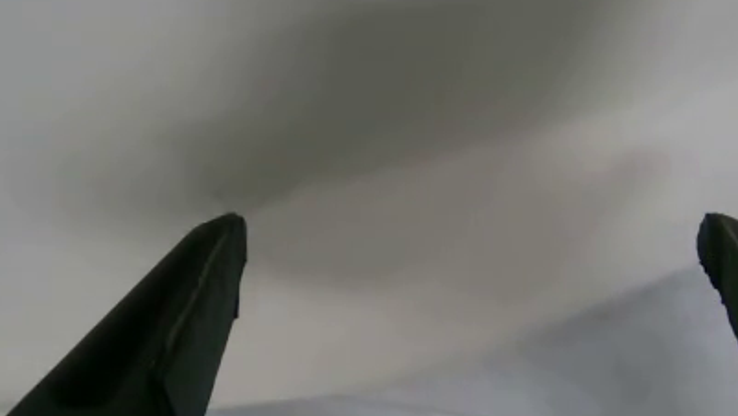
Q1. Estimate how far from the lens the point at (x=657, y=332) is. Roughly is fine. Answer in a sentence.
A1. I'd estimate 594 mm.

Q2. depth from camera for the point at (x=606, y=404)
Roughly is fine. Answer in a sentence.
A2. The point at (x=606, y=404) sits about 601 mm away.

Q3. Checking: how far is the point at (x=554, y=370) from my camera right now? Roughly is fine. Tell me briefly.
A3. Estimated at 634 mm.

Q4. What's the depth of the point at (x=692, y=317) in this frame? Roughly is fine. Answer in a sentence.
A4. Its depth is about 582 mm.

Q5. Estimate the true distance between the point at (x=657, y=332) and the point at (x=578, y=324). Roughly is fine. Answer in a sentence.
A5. I get 81 mm.

